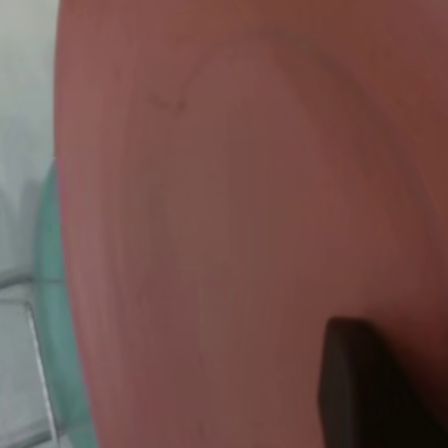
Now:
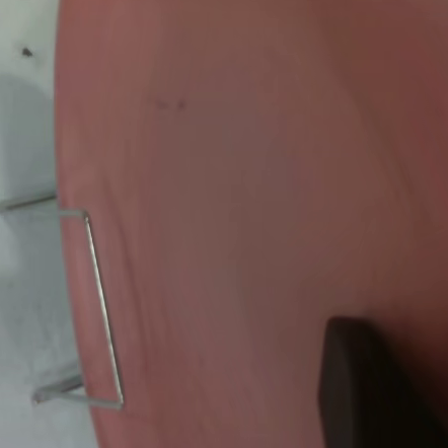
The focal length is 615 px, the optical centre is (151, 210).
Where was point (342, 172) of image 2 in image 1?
[204, 267]
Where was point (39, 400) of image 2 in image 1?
out of view
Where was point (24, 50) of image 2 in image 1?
out of view
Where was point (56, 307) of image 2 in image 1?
[7, 380]
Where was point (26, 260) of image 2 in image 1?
out of view
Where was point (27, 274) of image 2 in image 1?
out of view
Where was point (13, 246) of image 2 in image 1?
out of view
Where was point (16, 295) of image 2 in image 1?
out of view
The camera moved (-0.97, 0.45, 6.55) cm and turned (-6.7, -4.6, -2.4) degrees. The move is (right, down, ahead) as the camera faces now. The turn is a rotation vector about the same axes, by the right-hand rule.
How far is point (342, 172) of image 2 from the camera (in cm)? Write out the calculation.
Same point in image 1: (204, 267)
Lens distortion: small
Without the rotation = (204, 267) rotated by (6.7, 4.6, 2.4) degrees = (253, 198)
Parallax in x = 253 - 342 = -89 px
Pixels from centre = 253 - 151 = 102 px
Depth = (focal length · move right - pixels from centre · move ahead) / parallax = (615 · (-0.97) - 102 · 6.55) / (-89) = (-596.55 - 668.1) / (-89) = -1264.65 / (-89) = 14.2 cm
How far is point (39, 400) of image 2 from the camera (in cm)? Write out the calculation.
Same point in image 1: out of view, so can't triangulate
Depth ≈ 27.7 cm
